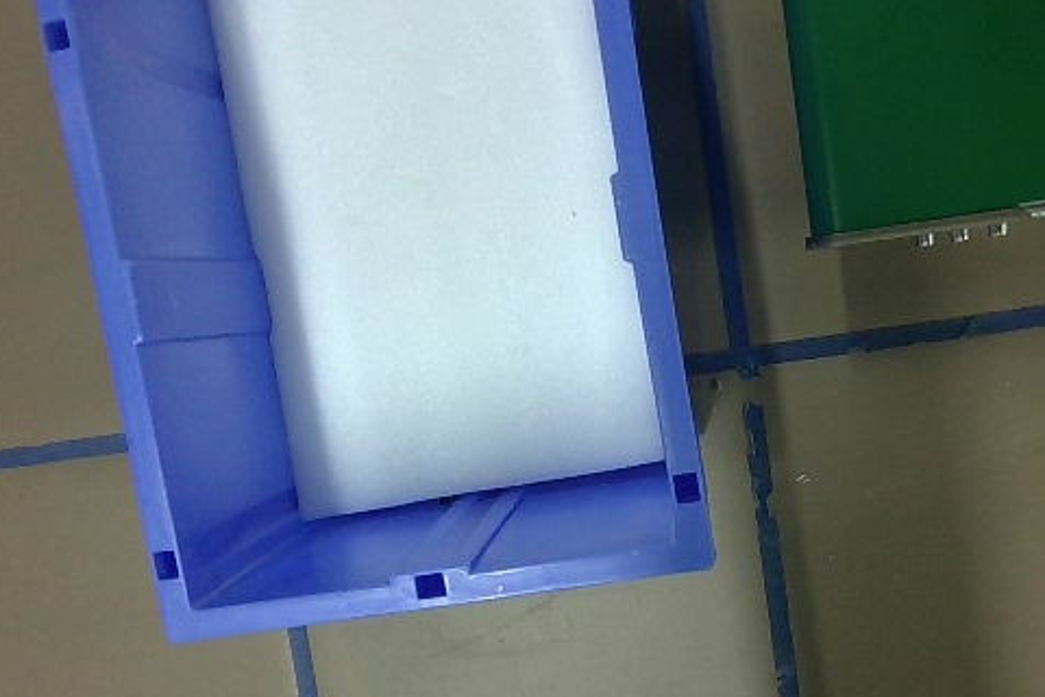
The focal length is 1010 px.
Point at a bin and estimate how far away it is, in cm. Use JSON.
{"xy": [107, 292], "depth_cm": 35.9}
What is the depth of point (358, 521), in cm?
45.4
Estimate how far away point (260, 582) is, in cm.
38.9
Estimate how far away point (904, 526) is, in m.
0.476
